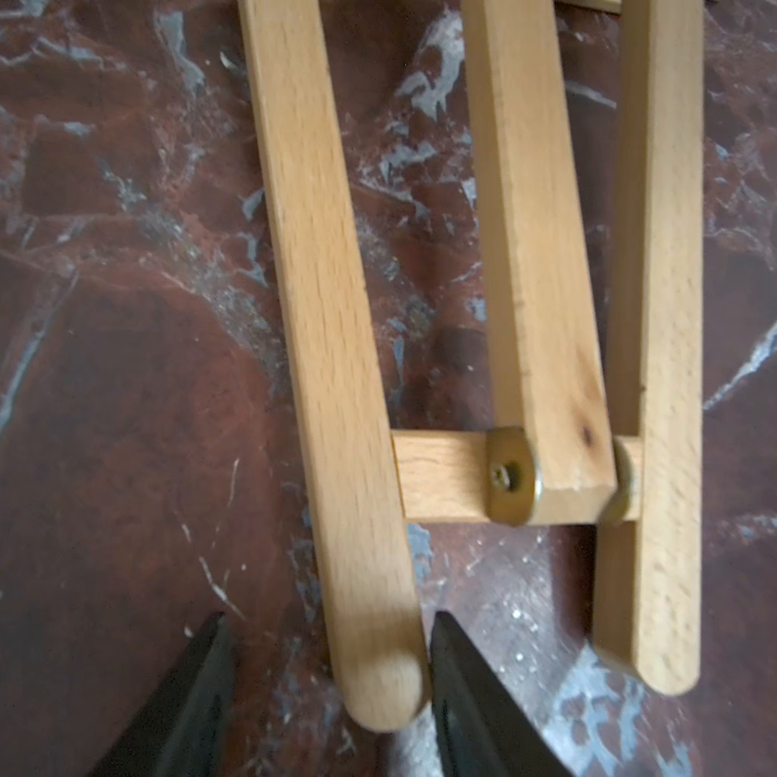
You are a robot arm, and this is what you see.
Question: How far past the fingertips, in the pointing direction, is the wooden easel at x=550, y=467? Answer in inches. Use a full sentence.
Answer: The forward distance from the fingertips along the tool axis to the wooden easel at x=550, y=467 is 0.4 inches.

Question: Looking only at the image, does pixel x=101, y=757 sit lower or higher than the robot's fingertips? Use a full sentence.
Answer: In the image, pixel x=101, y=757 appears lower than the robot's fingertips.

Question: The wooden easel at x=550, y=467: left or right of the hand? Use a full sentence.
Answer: To grasp the wooden easel at x=550, y=467, the jaws have to slide right.

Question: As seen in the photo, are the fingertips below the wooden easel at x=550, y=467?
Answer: Yes.

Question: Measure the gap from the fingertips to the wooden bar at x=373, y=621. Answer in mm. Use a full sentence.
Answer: Right now, the wooden bar at x=373, y=621 is 12 millimeters from the gripper tips.

